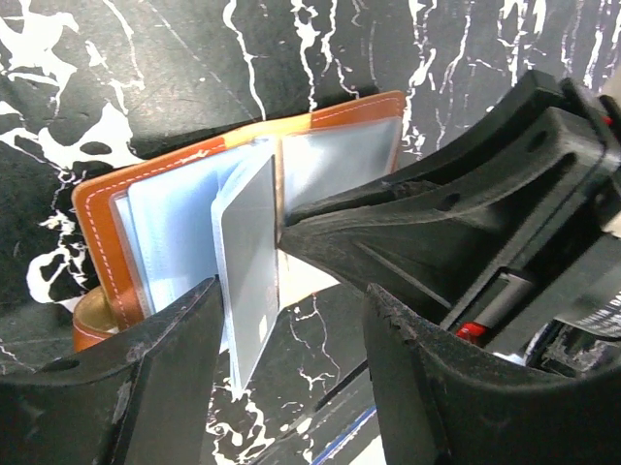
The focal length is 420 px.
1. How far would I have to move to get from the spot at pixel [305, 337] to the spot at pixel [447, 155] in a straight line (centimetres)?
14.6 centimetres
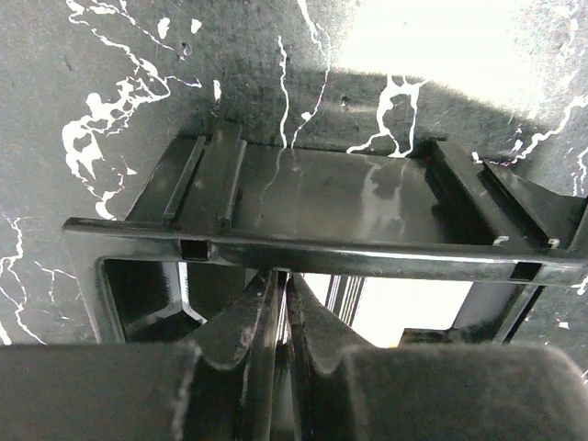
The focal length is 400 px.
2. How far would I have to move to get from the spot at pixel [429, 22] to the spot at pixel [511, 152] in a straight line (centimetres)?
6.9 centimetres
